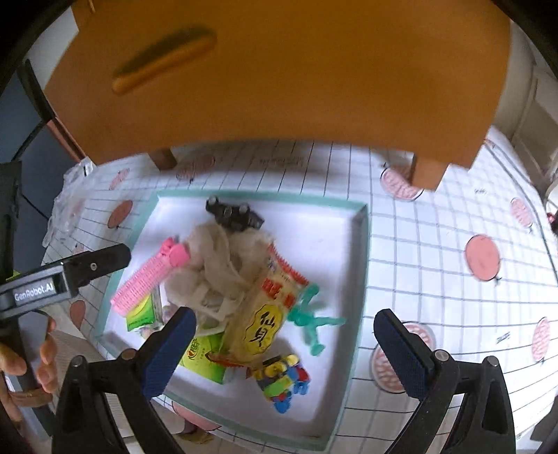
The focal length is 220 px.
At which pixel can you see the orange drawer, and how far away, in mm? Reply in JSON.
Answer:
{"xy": [279, 77], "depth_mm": 84}

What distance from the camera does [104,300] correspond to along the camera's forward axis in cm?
20.2

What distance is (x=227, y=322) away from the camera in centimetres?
16.9

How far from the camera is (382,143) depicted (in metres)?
0.106

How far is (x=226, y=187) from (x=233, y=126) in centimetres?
17.6

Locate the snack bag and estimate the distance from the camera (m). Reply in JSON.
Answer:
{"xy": [263, 314], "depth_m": 0.152}

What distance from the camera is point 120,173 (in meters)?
0.407

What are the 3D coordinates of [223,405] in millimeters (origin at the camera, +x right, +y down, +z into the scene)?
(-56, 153, 156)

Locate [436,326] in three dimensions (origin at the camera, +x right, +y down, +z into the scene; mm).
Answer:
(150, 80, 158)

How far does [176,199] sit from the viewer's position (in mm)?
279

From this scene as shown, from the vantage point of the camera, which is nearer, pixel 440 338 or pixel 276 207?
pixel 440 338

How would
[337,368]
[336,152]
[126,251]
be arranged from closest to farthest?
[126,251], [337,368], [336,152]

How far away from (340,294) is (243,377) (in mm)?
120

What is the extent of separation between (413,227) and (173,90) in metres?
0.260

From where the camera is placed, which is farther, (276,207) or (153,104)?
(276,207)

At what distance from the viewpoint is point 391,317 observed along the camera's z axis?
9.1cm

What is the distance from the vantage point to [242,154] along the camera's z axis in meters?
0.321

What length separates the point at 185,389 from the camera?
166 mm

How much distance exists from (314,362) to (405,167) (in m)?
0.278
